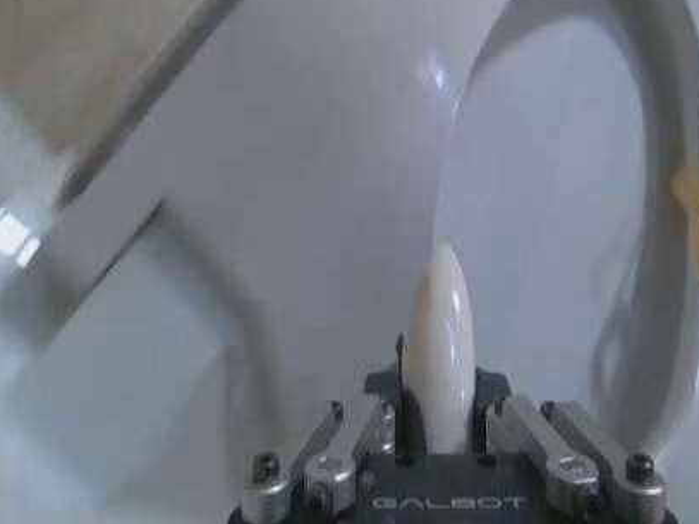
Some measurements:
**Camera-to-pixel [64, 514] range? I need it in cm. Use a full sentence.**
The distance between the camera and pixel [64, 514] comes out to 24.6 cm.

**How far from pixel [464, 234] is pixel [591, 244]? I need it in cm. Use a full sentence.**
From pixel [591, 244] to pixel [464, 234] it is 10.3 cm.

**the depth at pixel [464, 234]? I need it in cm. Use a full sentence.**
In this image, the depth of pixel [464, 234] is roughly 31.3 cm.

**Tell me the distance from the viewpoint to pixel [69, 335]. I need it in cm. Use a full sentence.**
Pixel [69, 335] sits 25.2 cm from the camera.

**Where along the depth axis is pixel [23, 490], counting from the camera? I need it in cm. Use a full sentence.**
The camera is separated from pixel [23, 490] by 24.3 cm.

